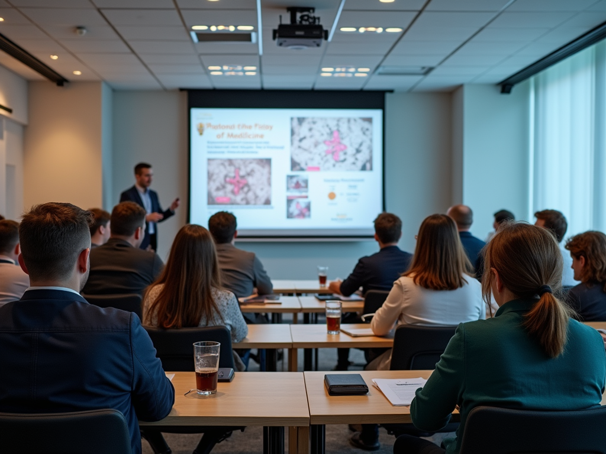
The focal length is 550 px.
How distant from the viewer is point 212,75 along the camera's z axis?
679cm

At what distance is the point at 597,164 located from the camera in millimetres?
5645

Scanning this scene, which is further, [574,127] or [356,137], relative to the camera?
[356,137]

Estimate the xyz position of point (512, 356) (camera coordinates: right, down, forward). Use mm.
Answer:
(501, 309, 1324)

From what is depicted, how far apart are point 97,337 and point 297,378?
830mm

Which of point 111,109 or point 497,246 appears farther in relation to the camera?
point 111,109

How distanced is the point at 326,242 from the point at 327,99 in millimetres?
1969

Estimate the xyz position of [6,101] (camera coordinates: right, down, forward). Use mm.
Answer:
(-3397, -1435, 6348)

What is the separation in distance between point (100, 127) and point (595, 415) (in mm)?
6899

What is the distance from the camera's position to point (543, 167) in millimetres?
6871

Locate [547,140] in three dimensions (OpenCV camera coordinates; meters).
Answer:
(2.98, -1.06, 6.76)

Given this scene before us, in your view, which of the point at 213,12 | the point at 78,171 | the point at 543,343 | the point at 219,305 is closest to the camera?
the point at 543,343

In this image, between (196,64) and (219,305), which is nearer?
(219,305)

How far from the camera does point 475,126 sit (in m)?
7.32

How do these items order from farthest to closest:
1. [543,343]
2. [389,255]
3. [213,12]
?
[213,12]
[389,255]
[543,343]

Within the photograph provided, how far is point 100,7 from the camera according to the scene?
4.51 meters

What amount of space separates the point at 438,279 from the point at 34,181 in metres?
6.08

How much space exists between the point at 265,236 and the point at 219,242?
12.1 feet

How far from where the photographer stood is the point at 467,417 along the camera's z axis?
129 centimetres

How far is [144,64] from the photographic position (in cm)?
630

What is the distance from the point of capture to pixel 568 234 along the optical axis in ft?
21.0

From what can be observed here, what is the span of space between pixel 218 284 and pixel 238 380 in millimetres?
631

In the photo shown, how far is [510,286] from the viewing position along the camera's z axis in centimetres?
141
